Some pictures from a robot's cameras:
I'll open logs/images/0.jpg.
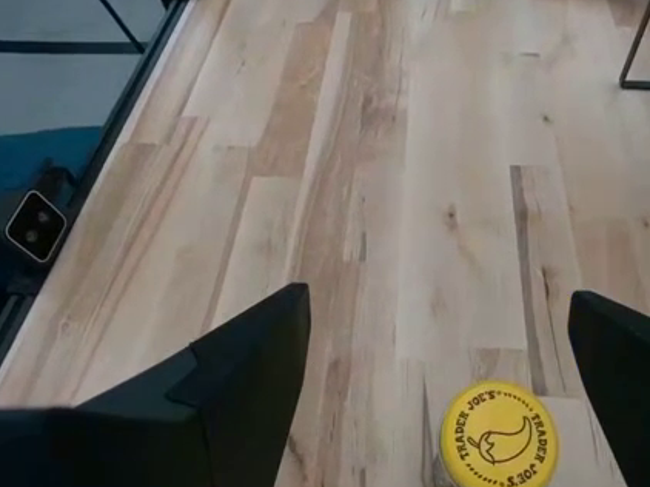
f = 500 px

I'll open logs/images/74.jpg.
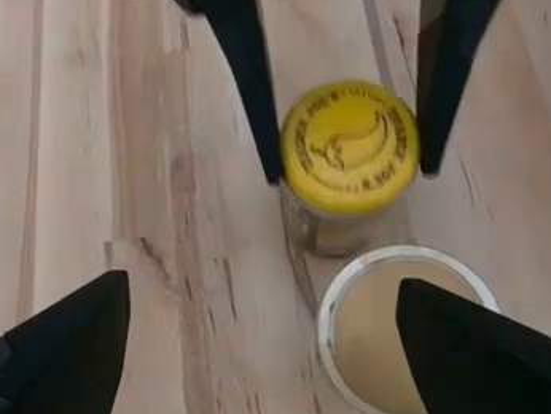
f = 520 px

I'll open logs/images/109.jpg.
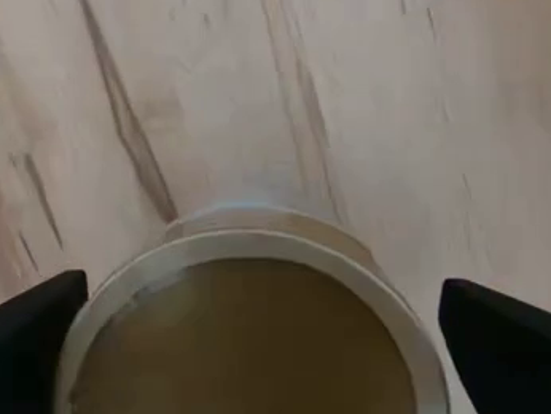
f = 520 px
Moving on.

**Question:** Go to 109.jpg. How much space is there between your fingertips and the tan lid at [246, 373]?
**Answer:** The gap between the jaw tips and the tan lid at [246, 373] is about 3.5 cm.

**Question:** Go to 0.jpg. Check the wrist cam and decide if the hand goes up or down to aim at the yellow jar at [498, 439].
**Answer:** To point straight at the yellow jar at [498, 439], the robot's hand shifts in its camera picture down.

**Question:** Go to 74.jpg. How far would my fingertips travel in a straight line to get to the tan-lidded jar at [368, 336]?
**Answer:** The distance from the fingertips to the tan-lidded jar at [368, 336] is 7.3 cm.

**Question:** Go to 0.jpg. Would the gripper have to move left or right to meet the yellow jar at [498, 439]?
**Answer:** The yellow jar at [498, 439] lies to the gripper's right.

